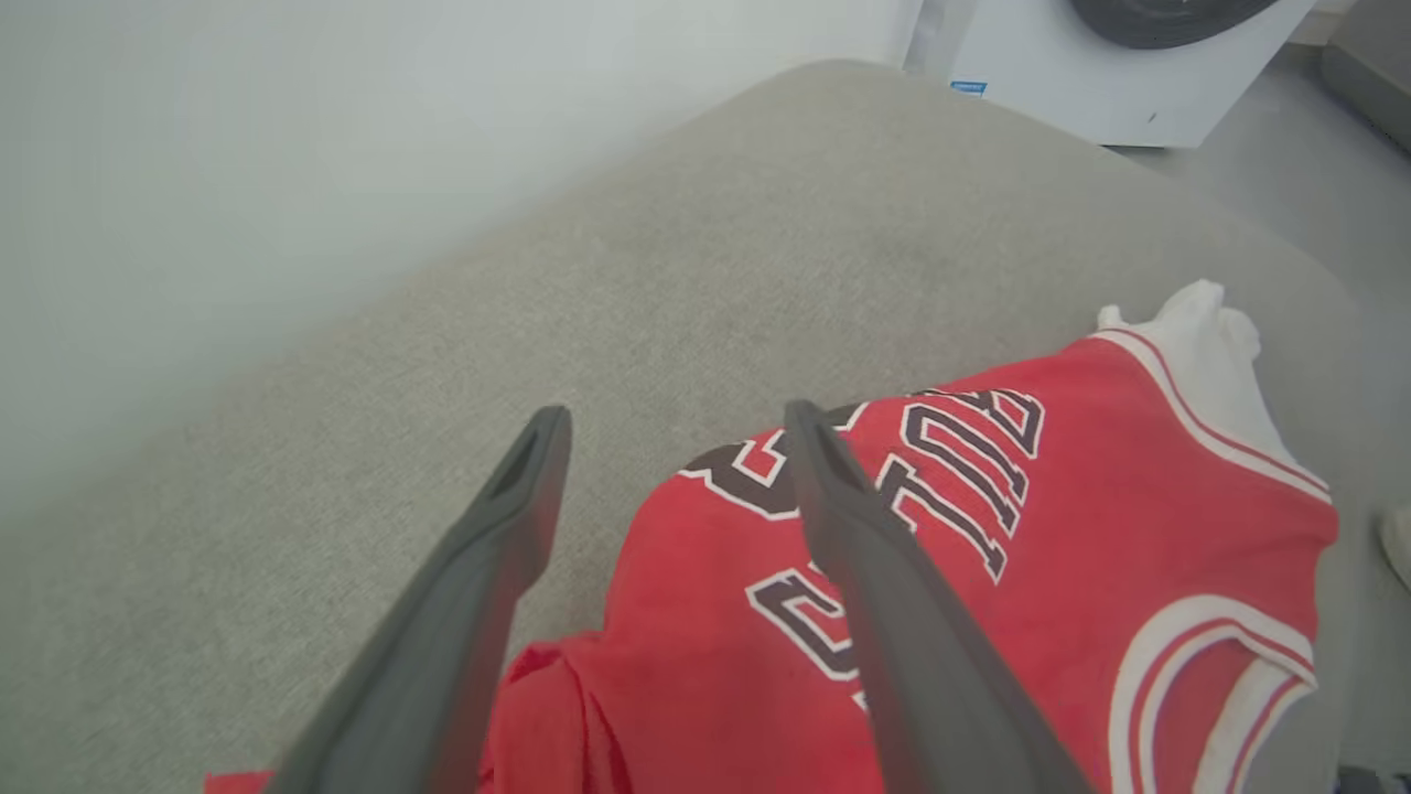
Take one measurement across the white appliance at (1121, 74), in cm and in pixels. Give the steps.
Actual size ≈ 56.5 cm
Endpoints: (950, 74), (1258, 74)
Size in the image = 1258 − 950 = 308 px
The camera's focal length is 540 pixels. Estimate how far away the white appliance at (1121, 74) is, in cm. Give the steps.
Depth = focal length × actual size ÷ size in the image = 540 × 56.5 ÷ 308 = 99.1 cm
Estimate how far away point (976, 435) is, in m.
0.223
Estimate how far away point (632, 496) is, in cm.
23.6
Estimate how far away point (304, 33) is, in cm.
34.6
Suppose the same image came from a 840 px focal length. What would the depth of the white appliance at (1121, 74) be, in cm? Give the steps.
Depth = focal length × actual size ÷ size in the image = 840 × 56.5 ÷ 308 = 154.1 cm
